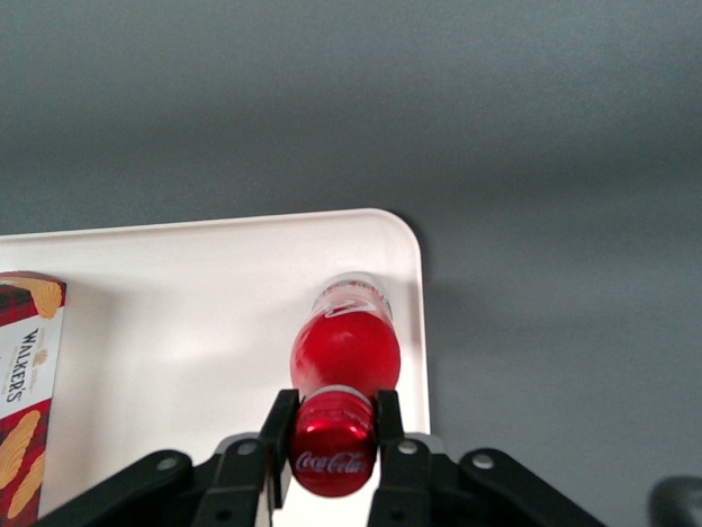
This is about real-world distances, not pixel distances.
How far is the spot at (x=696, y=516) located from the spot at (x=203, y=432)?
380 mm
is the camera less than 260 mm away from the spot at (x=334, y=398)
(Y/N)
Y
Quick check: how far is the spot at (x=334, y=398) from the spot at (x=91, y=517)?
66 mm
At what distance from the camera does the spot at (x=91, y=517) appear?
85 mm
How far does the camera sit from the spot at (x=345, y=392)?
136 mm
